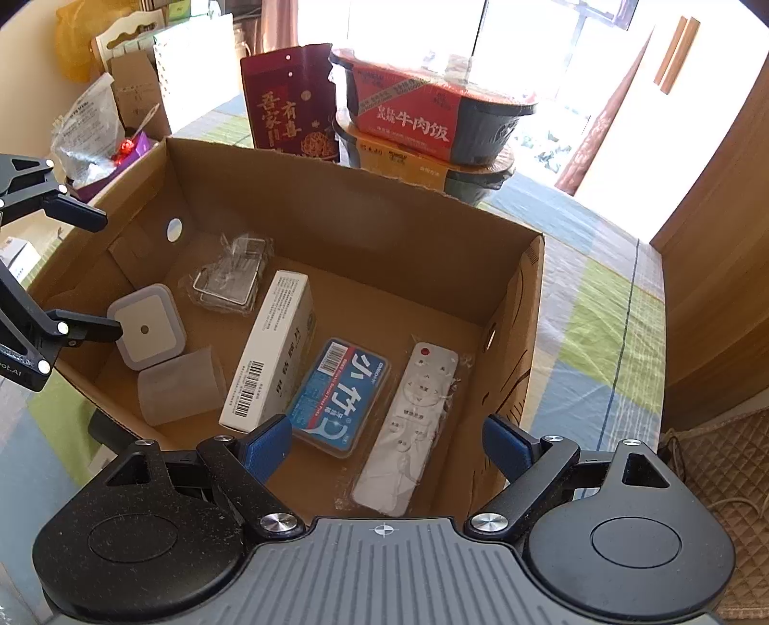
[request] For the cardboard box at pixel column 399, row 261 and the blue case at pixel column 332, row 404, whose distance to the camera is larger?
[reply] The cardboard box
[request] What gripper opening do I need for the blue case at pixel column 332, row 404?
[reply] 0.054 meters
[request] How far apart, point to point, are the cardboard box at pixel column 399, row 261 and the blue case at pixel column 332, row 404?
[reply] 0.133 meters
